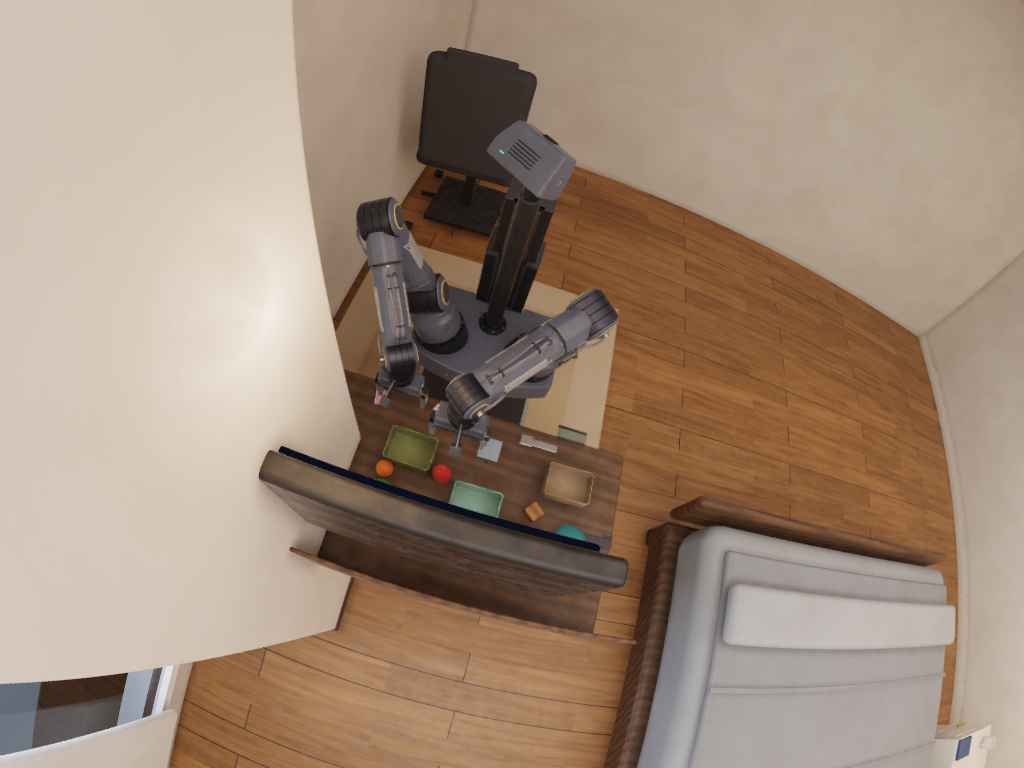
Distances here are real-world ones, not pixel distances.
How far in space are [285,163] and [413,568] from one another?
0.98 m

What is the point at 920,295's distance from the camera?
3.09m

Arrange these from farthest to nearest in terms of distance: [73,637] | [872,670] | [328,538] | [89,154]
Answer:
[872,670], [328,538], [73,637], [89,154]

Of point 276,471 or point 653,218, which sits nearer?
point 276,471

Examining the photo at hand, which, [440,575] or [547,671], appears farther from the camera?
[547,671]

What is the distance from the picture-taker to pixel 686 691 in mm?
1313

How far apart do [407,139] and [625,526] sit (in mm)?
2335

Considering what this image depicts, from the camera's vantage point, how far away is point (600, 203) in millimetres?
3079

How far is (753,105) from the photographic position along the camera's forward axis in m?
2.40

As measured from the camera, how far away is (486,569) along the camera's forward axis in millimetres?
752

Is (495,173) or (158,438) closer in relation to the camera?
(158,438)

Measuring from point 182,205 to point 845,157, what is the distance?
369.6cm

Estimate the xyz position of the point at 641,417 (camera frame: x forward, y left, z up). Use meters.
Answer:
(2.333, -0.668, -0.173)

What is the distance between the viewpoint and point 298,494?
0.61m

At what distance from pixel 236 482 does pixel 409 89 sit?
7.261 ft

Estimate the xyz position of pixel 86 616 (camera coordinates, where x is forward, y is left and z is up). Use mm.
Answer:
(244, 366, -200)

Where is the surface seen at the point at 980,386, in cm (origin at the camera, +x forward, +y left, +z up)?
(259.3, -410.3, -2.2)

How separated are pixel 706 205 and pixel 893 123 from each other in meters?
1.64

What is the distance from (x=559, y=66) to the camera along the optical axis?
8.419ft

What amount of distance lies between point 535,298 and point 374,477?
1597 millimetres

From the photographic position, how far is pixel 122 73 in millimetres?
166

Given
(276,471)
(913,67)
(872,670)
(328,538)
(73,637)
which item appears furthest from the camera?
(913,67)

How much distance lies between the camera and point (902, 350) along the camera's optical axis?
328.1cm
